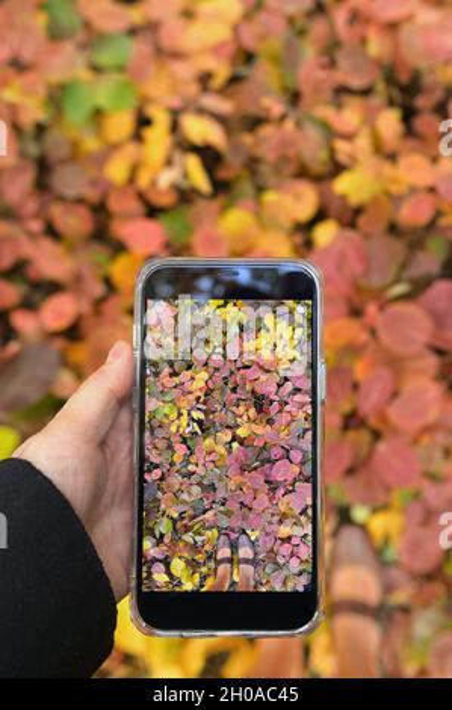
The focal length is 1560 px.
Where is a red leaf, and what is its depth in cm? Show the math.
Location: (404, 328)
Endpoints: (377, 321), (430, 336)
Span in the image = √((430 - 377)² + (336 - 321)²) = 55 px
Physical span ≈ 4.3 cm
Depth = focal length · physical span / span in the image = 1560 · 4.3 / 55 = 122.0 cm
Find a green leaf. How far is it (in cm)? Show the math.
Location: (111, 52)
Endpoints: (91, 61), (132, 43)
Span in the image = √((132 - 91)² + (61 - 43)²) = 45 px
Physical span ≈ 3.8 cm
Depth = focal length · physical span / span in the image = 1560 · 3.8 / 45 = 131.7 cm
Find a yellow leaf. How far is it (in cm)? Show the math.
Location: (154, 145)
Endpoints: (144, 188), (160, 108)
Span in the image = √((160 - 144)² + (188 - 108)²) = 82 px
Physical span ≈ 6.8 cm
Depth = focal length · physical span / span in the image = 1560 · 6.8 / 82 = 129.4 cm
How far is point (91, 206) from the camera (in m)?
1.297
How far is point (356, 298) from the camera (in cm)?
124.7
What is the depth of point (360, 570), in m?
1.213
